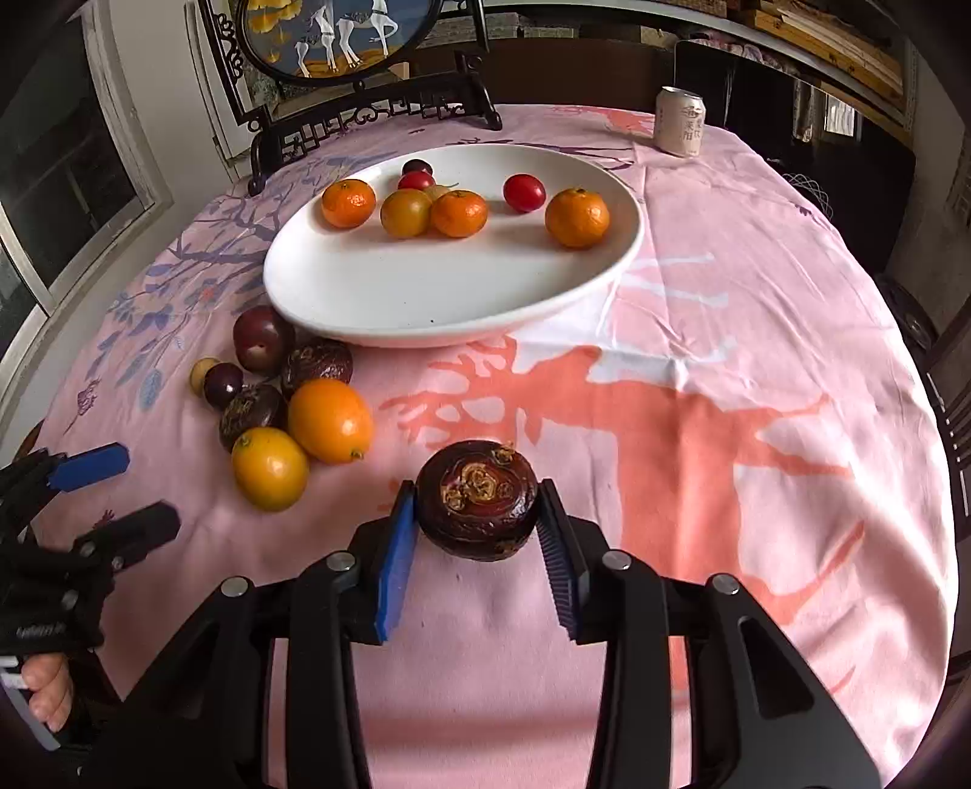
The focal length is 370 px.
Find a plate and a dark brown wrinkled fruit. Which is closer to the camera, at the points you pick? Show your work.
Plate: pixel (362, 286), depth ≈ 22.3 cm
Dark brown wrinkled fruit: pixel (477, 488), depth ≈ 10.9 cm
Depths: 10.9 < 22.3
Closer to the camera: dark brown wrinkled fruit
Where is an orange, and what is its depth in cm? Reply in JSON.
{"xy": [578, 217], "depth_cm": 19.8}
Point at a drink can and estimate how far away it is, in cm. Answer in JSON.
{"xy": [679, 124], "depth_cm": 31.4}
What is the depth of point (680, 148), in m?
0.339
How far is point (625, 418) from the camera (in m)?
0.156
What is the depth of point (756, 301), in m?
0.187
